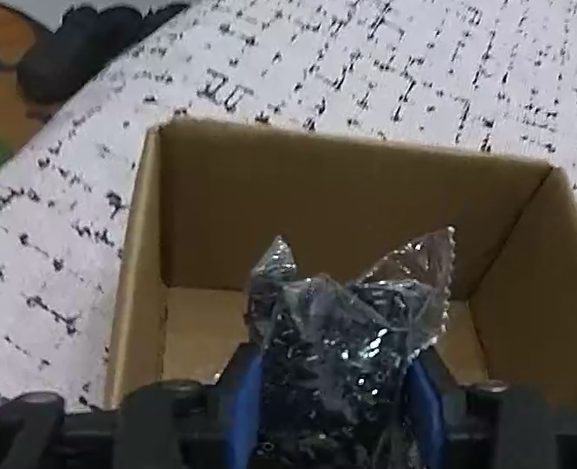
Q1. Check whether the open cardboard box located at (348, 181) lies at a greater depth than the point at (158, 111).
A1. No

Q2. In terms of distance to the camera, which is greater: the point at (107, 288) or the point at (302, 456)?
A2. point at (107, 288)

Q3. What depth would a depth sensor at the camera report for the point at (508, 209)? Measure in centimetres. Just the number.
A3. 24.9

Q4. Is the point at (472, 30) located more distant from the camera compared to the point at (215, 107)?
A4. Yes

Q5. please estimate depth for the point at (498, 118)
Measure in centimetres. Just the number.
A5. 39.7

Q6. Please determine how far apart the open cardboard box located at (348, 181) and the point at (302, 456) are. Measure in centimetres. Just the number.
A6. 11.8

